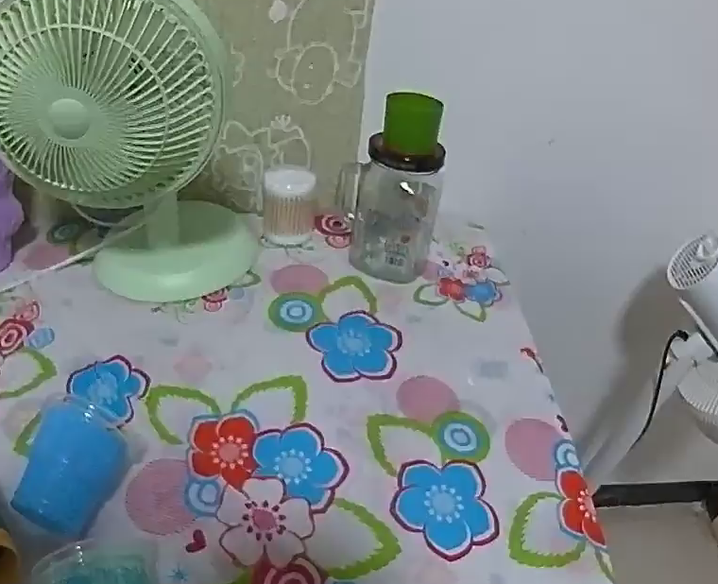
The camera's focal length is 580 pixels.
Question: Is distance camera to the spot at (85,115) smaller than 0.5 m?
Answer: yes

Question: From the camera, how far is the spot at (8,218)? Roughly is fine.
Answer: 0.55 m

Question: Tell me the distance from the viewpoint to the spot at (296,323). Roughly is fine.
Answer: 0.54 m

Question: From this vantage point, how far off is the spot at (669,173)? Roughly is fine.
Answer: 0.71 m

Question: Using depth, how far is the spot at (669,173) from the spot at (296,323)? Roughly is fine.
Answer: 0.55 m

Question: Give me the depth of the spot at (674,312). Roughly is fine.
Answer: 0.87 m

Question: Can you tell how far the spot at (137,508) is from the camera? Roughly is fine.
Answer: 0.35 m

Question: Between the spot at (8,218) and the spot at (85,115), how far is it? Roughly is fine.
Answer: 0.25 m

